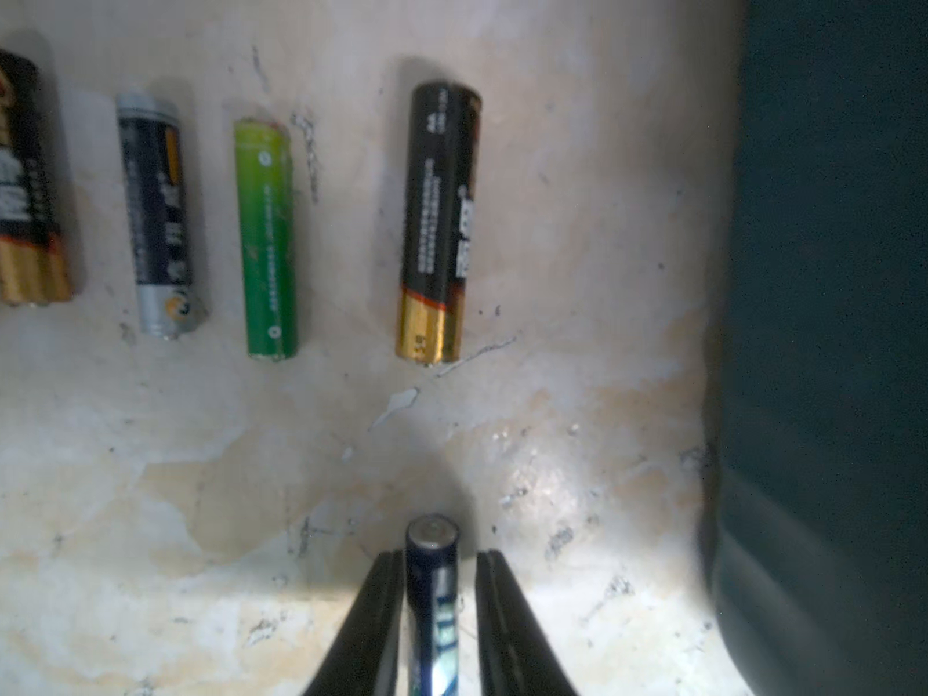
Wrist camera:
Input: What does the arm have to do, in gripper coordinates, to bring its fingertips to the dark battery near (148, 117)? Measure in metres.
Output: left by 0.056 metres / up by 0.091 metres / forward by 0.020 metres
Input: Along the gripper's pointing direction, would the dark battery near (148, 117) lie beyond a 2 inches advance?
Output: no
